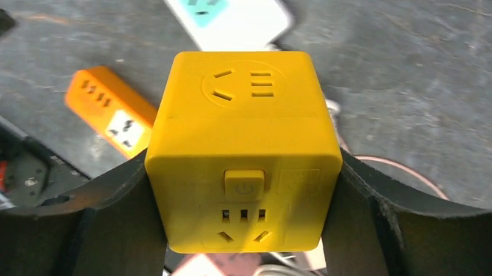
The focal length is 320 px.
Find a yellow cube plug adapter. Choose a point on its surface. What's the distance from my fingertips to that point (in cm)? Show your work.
Where the fingertips would meet: pixel (245, 139), depth: about 15.0 cm
Yellow cube plug adapter: pixel (243, 147), depth: about 9.3 cm
Forward = object depth - fingertip depth = 9.3 - 15.0 = -5.7 cm
Right of the fingertips: about 0.0 cm
Down from the fingertips: about -0.4 cm
Straight-line distance = sqrt(forward^2 + right^2 + down^2) = sqrt((-5.7)^2 + 0.0^2 + (-0.4)^2) = 5.7 cm
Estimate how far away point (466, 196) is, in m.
0.277
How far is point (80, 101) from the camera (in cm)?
34.2
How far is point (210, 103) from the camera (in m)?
0.109
